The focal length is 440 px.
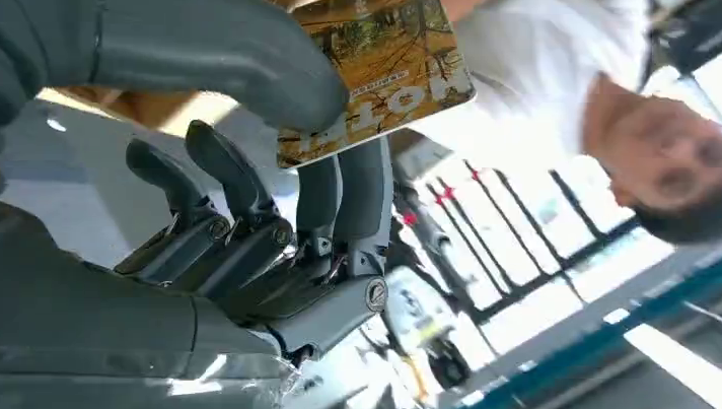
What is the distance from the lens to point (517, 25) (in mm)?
685

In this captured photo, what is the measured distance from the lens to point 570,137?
0.70 meters

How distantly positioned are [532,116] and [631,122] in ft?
0.49

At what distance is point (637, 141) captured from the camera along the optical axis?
2.113 feet

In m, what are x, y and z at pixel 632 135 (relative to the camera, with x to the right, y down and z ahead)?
(0.416, -0.106, 0.647)

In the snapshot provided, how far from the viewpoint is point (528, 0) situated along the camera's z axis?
0.69 m

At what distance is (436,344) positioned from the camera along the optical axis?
73.44 inches

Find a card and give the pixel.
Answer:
[380,56]

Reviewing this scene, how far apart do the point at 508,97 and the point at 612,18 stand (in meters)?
0.25

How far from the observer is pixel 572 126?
0.70 metres

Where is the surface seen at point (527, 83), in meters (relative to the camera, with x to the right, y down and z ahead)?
(0.261, -0.189, 0.670)

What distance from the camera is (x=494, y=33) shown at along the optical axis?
27.20 inches

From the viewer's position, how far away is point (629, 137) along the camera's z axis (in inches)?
25.60
